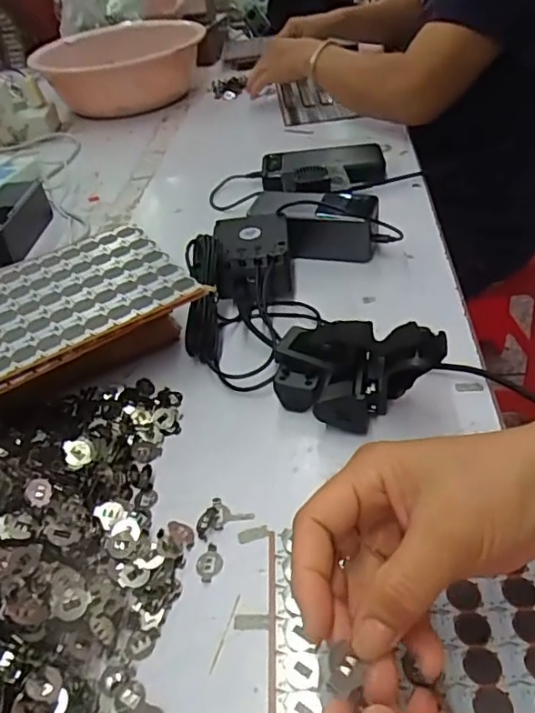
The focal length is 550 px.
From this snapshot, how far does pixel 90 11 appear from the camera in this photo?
132.0 cm

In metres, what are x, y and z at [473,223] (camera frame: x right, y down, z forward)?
(0.363, -0.235, 0.970)

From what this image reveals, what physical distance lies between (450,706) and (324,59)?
2.808ft

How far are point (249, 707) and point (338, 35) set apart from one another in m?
1.164

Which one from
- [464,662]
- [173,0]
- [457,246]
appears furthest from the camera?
[173,0]

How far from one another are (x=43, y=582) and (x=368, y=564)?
18.5 cm

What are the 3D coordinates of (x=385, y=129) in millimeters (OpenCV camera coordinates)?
(172, -331, 804)

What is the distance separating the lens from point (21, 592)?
0.304 m

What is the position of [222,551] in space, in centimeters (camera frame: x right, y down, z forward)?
(-2.8, 12.2, 34.3)

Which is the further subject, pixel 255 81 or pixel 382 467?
pixel 255 81

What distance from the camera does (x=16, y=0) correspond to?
4.683 feet

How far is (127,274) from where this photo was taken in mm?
460

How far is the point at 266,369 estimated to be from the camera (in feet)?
1.433

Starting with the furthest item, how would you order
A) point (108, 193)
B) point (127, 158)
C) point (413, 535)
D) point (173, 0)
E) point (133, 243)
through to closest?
1. point (173, 0)
2. point (127, 158)
3. point (108, 193)
4. point (133, 243)
5. point (413, 535)

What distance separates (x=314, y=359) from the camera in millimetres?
398

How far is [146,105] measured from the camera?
104.4 centimetres

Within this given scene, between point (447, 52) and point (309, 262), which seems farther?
point (447, 52)

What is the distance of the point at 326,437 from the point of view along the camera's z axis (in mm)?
401

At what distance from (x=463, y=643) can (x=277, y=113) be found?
34.55 inches

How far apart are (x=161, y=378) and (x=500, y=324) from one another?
116.4 cm

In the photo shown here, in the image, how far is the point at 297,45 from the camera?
0.855 meters

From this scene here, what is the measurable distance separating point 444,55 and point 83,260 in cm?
53.9

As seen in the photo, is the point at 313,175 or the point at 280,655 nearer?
the point at 280,655
